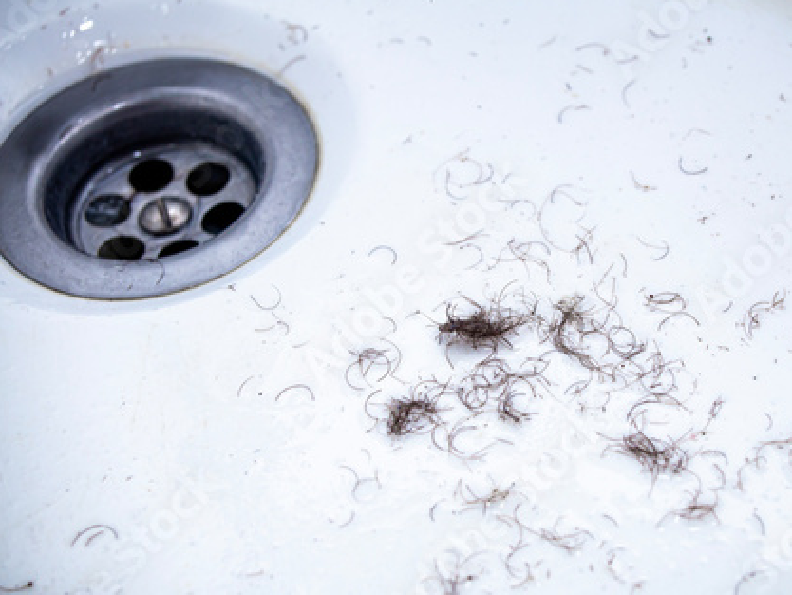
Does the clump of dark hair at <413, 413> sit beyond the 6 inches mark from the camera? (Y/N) Y
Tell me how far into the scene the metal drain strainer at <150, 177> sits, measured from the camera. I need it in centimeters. 26.1 centimeters
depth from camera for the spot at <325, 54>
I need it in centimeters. 25.1 centimeters
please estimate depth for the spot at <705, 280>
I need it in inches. 8.4 inches
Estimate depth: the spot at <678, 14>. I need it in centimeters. 24.2 centimeters
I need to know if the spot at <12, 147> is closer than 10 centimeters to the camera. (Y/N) N
